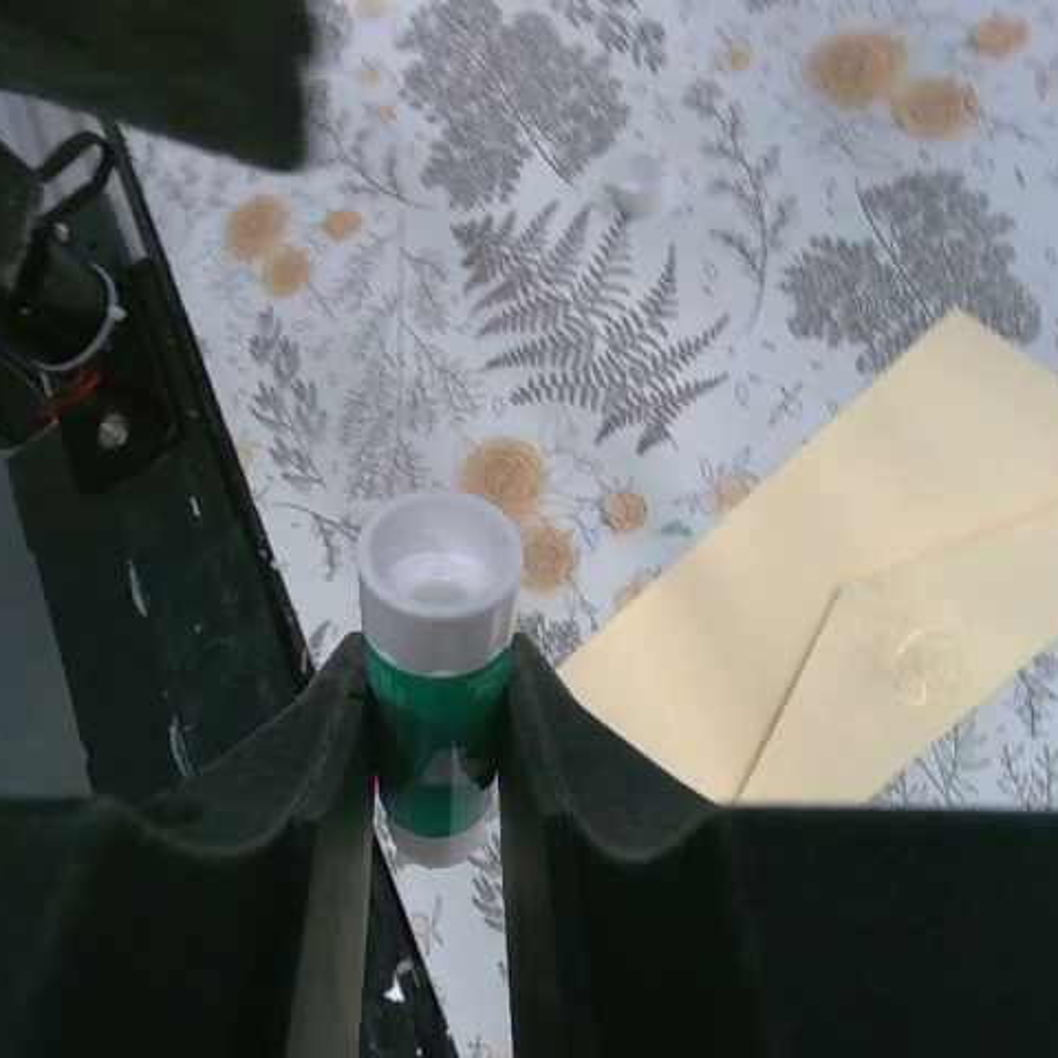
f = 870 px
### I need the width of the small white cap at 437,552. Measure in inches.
0.7

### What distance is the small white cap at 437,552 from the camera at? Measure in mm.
103

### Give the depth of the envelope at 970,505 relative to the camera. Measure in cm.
31.6

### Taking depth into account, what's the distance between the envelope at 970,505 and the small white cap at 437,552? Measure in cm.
28.8

